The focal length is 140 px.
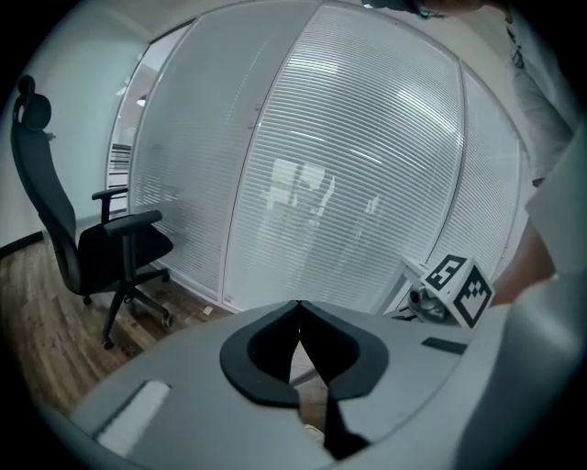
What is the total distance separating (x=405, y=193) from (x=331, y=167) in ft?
1.271

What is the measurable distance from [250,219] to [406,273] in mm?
867

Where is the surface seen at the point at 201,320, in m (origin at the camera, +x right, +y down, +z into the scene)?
(-0.589, 0.545, 0.694)

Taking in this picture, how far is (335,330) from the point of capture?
6.5 cm

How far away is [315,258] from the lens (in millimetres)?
690

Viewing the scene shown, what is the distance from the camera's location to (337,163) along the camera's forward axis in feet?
1.842

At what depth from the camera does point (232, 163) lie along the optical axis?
60.7cm

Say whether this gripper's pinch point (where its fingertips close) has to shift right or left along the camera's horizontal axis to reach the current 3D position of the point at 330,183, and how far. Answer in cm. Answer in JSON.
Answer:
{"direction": "right", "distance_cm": 15.4}

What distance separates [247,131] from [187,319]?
3.680ft

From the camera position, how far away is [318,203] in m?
0.619

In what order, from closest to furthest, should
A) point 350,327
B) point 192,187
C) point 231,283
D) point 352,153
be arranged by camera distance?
point 350,327, point 352,153, point 192,187, point 231,283

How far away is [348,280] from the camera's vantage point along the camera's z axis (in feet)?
2.295

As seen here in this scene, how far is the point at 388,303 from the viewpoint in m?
0.687

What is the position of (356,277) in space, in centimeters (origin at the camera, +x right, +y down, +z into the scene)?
(33.2, 23.1, 69.0)

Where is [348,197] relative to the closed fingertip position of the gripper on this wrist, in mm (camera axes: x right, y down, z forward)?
(241, -222, 486)

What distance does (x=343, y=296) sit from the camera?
730mm

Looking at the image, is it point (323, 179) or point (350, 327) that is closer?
point (350, 327)

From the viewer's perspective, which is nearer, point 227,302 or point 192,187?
point 192,187

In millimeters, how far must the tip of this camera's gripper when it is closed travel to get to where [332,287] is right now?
687

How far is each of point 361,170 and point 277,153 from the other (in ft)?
1.281

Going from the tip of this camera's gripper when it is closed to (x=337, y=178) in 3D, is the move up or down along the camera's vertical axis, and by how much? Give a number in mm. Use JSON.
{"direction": "up", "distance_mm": 306}

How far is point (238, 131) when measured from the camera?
0.559 meters

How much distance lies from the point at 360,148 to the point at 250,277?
88.0 centimetres

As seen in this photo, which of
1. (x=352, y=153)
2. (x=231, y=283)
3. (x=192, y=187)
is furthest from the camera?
(x=231, y=283)

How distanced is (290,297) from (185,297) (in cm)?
75.4

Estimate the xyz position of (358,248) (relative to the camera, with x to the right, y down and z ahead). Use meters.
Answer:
(0.316, 0.067, 0.650)

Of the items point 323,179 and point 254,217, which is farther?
point 254,217
